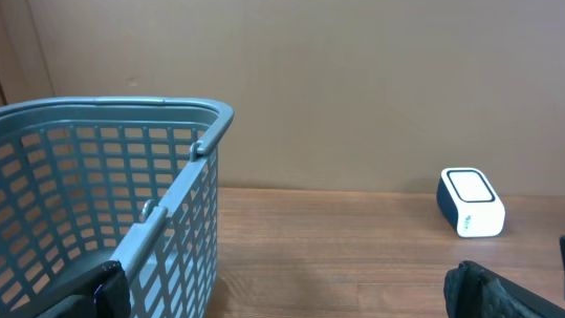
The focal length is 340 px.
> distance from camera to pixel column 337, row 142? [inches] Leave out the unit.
28.8
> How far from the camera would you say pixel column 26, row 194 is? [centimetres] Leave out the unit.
47.7
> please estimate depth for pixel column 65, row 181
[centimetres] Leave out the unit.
52.1
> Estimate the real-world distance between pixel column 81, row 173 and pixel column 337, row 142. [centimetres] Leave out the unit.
47.5
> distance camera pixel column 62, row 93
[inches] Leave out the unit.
29.5
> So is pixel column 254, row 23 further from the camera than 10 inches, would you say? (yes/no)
Yes.
